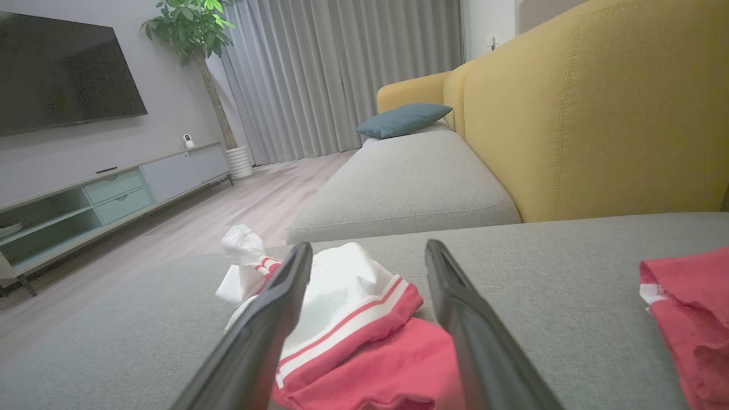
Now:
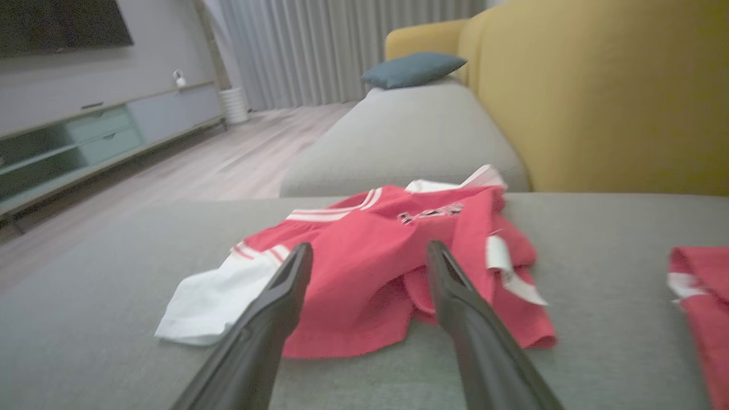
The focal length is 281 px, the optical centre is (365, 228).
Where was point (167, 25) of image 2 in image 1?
[177, 95]
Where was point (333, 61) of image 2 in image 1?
[330, 116]
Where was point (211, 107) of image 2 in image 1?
[218, 165]
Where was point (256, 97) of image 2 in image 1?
[260, 153]
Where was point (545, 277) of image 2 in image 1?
[531, 298]
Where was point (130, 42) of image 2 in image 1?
[143, 112]
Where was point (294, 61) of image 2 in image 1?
[294, 119]
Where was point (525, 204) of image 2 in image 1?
[512, 234]
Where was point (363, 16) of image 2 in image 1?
[355, 76]
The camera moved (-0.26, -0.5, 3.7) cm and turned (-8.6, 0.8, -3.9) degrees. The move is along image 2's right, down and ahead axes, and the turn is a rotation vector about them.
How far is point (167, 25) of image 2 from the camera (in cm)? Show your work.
Same point in image 1: (177, 95)
Lens distortion: too large to triangulate
Estimated depth ≈ 258.9 cm
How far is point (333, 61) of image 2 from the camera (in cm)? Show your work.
Same point in image 1: (330, 116)
Lens distortion: small
With the camera's turn undone = (330, 116) rotated by (8.6, -0.8, 3.9) degrees = (333, 61)
Parallax in x = 333 − 333 = 0 px, too small to triangulate
Estimated depth ≈ 339.1 cm
